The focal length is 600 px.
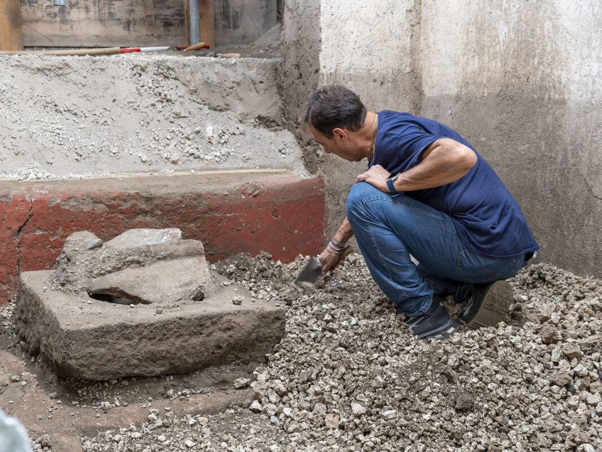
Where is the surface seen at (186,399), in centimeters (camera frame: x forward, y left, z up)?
(234, 45, -67)

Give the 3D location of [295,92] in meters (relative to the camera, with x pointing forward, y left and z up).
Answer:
(3.75, 0.03, 0.83)

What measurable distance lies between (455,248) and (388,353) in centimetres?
52

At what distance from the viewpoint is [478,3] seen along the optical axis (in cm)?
332

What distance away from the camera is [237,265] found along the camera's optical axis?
128 inches

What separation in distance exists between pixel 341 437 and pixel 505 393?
61 cm

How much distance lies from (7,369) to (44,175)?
1.09 metres

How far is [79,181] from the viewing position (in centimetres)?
310

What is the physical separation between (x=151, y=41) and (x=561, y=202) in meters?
3.15

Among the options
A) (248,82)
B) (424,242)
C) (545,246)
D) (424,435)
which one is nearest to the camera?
(424,435)

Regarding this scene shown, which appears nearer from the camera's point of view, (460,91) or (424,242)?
(424,242)

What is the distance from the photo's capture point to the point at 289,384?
2377mm

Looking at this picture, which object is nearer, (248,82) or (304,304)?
(304,304)

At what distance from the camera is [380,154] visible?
8.33ft

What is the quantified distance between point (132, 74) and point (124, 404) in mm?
2191

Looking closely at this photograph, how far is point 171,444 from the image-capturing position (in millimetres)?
2091

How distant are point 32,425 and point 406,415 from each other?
4.31ft

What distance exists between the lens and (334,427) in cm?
216

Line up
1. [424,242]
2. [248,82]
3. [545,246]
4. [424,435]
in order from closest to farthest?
[424,435] < [424,242] < [545,246] < [248,82]

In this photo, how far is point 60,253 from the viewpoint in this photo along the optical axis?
115 inches

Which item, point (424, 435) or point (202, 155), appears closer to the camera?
point (424, 435)

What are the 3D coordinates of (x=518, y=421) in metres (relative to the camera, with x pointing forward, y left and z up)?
(2.08, -0.75, -0.68)

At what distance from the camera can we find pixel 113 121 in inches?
141
